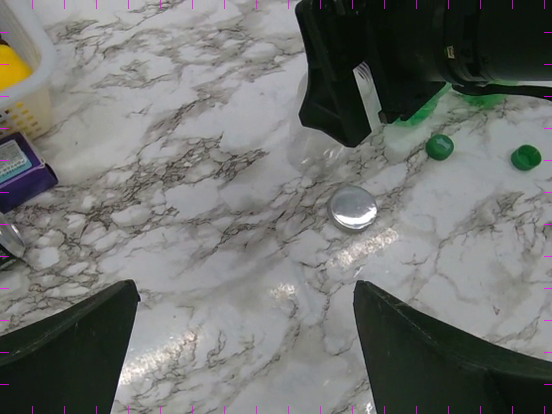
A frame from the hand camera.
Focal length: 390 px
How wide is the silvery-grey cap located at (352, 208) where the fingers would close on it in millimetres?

53

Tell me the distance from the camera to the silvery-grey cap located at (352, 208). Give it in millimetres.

425

